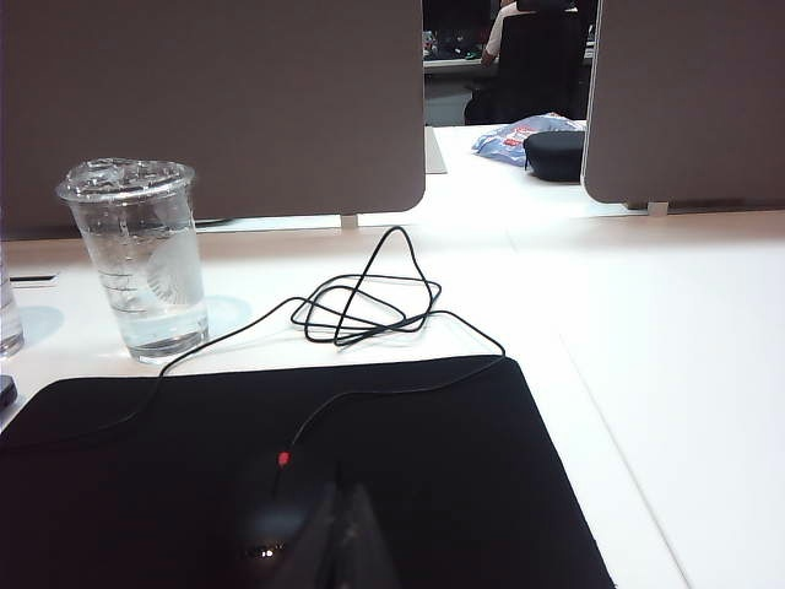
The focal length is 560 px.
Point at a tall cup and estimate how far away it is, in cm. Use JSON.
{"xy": [137, 257], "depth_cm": 41.4}
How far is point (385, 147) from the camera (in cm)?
69.2
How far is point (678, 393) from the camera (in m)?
0.395
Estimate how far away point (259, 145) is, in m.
0.689
